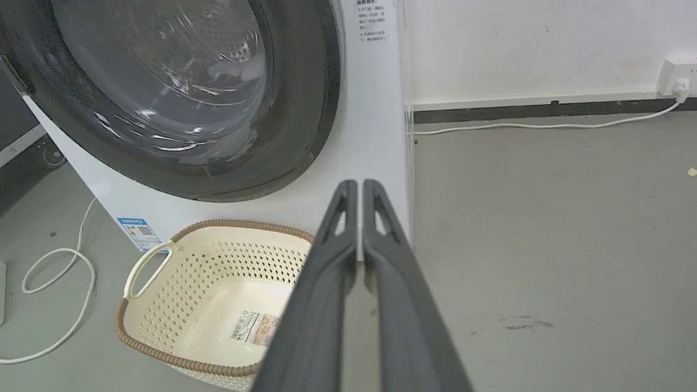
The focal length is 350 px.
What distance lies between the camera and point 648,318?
1.793ft

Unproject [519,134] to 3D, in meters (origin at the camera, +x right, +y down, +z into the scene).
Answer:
(0.471, -0.170, 0.937)

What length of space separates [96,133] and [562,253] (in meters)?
0.83

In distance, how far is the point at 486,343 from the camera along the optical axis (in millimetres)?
566

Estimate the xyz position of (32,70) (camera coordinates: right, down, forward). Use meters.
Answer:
(-0.443, -0.174, 0.454)

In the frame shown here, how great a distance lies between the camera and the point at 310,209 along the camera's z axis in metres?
0.59

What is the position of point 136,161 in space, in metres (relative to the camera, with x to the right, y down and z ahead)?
(-0.331, -0.054, 0.530)

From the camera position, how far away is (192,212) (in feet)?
2.15

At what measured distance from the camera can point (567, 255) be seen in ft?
2.14

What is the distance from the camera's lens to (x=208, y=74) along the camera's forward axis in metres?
0.48

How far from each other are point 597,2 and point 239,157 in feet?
2.92

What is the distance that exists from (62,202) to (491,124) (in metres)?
1.33

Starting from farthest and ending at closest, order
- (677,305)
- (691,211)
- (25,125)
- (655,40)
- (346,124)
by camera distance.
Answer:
(25,125) > (655,40) > (691,211) > (677,305) > (346,124)

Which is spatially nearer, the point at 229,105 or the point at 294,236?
the point at 229,105

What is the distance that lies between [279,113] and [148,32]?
22.8 centimetres

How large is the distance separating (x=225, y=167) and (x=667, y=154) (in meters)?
0.99

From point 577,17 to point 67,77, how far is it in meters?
1.04

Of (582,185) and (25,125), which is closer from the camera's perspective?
(582,185)

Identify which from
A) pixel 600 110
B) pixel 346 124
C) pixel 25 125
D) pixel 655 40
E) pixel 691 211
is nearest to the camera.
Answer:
pixel 346 124

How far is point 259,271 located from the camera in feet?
2.27

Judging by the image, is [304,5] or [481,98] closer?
[304,5]

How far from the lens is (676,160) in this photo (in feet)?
2.53

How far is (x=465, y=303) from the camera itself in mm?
619
